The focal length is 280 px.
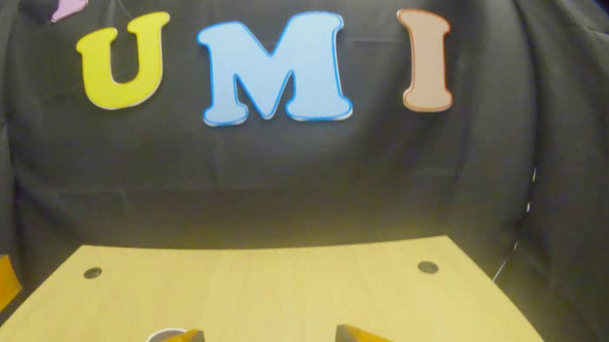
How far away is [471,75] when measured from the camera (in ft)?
1.639

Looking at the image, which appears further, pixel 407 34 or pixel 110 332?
pixel 407 34

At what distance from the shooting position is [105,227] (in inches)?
24.25

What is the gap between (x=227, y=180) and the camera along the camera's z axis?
586mm

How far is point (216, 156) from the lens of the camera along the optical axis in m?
0.569

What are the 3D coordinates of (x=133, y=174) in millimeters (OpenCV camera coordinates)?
(-388, -6, 575)

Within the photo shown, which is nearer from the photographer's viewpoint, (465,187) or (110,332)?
(110,332)

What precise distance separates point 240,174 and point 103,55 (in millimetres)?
463

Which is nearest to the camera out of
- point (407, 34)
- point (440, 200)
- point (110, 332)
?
point (110, 332)

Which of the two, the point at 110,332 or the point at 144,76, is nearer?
the point at 110,332

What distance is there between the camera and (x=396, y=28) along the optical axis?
48.0cm

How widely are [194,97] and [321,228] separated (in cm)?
41.9

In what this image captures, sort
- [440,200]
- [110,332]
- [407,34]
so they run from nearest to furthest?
[110,332]
[407,34]
[440,200]

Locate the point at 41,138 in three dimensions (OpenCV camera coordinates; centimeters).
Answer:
(-69.0, -15.1, 52.2)

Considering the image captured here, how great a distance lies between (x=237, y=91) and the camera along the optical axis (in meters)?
0.532

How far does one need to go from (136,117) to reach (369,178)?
0.517 m

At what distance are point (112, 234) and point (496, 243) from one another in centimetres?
108.3

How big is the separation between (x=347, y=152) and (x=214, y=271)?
1.273 feet

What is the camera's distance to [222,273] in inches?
20.87

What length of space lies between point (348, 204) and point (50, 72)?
84.4cm

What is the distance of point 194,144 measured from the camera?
0.559 metres

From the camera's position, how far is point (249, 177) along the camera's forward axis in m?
0.584

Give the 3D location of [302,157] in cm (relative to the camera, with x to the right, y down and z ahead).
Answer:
(-0.3, -3.2, 57.6)
